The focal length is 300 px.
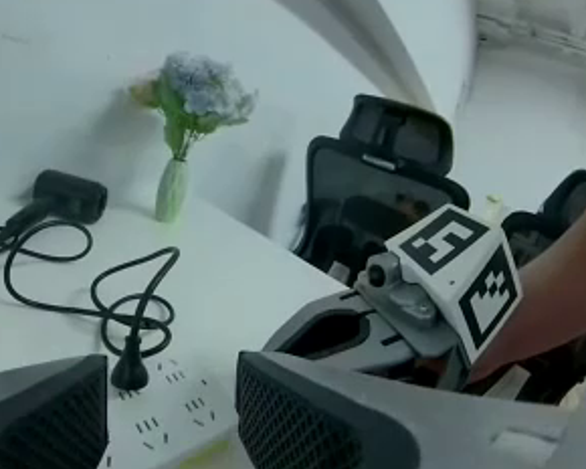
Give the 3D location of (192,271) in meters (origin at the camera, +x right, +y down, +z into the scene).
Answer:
(-0.149, 0.060, 0.452)

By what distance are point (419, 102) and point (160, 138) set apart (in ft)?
7.684

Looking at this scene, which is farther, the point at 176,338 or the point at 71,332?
the point at 176,338

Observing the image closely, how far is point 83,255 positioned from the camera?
0.359 meters

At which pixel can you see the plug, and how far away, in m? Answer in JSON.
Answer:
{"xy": [134, 374], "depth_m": 0.192}

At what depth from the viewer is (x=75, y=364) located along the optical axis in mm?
82

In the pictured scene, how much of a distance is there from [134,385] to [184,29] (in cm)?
67.4

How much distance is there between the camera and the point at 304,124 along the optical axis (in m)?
1.124

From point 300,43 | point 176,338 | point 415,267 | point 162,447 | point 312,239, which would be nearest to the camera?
point 162,447

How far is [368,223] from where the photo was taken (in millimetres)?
1038

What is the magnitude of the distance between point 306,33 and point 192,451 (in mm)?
1099

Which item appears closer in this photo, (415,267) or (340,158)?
(415,267)

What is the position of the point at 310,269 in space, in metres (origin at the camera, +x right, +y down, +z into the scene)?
(0.035, 0.070, 0.628)

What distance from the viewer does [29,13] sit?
28.1 centimetres

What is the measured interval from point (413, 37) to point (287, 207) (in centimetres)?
108.2

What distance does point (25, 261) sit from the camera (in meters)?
0.291

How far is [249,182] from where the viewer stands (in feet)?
3.241

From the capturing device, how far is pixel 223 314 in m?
0.391
